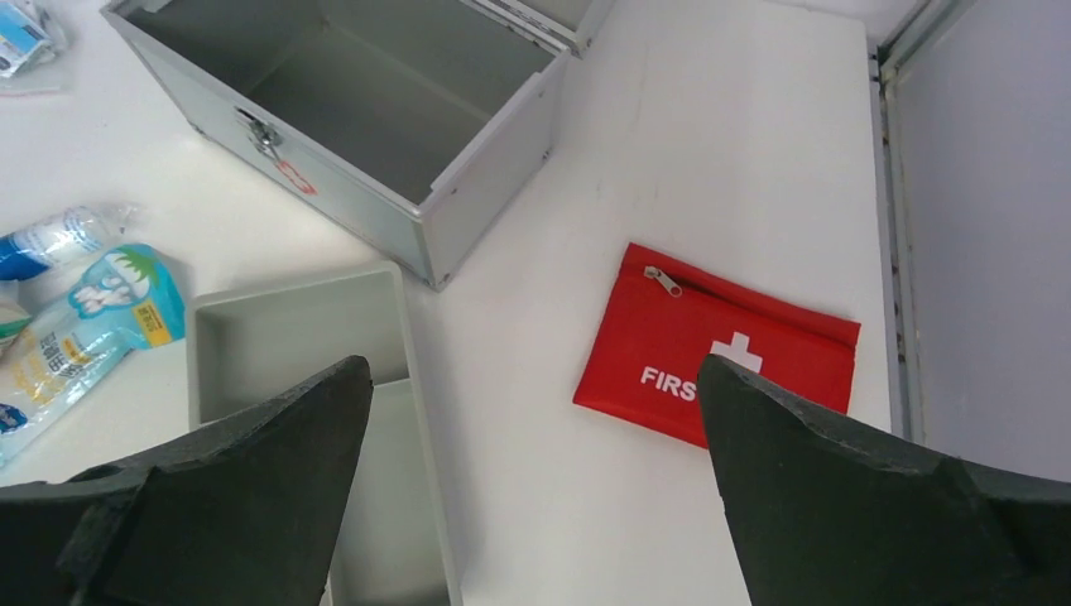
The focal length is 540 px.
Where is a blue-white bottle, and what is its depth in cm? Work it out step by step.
Position in the image: (76, 232)
Edge pixels: (52, 216), (69, 261)
Size in the image = sqrt((69 - 52)^2 + (261 - 216)^2) = 48 px
Physical size: about 3.2 cm
Depth = focal length * physical size / size in the image = 540 * 3.2 / 48 = 36.0 cm
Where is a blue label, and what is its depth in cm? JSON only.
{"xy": [13, 419], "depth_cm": 34.7}
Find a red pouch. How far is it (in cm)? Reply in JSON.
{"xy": [682, 316], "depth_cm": 39.6}
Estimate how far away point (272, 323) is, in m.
0.390
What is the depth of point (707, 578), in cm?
35.8
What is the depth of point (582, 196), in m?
0.452
